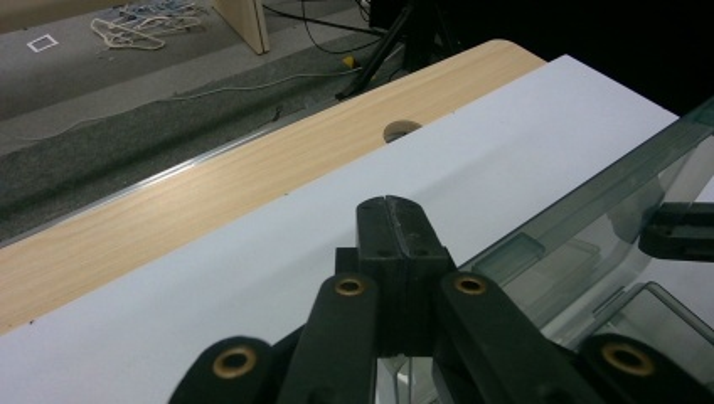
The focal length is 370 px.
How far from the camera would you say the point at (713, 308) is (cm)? 26.7
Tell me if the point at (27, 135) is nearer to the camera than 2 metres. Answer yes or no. yes
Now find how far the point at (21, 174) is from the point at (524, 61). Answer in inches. 55.5
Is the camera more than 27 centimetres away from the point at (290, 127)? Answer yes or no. yes
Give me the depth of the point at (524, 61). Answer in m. 0.480
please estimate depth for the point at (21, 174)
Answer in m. 1.114
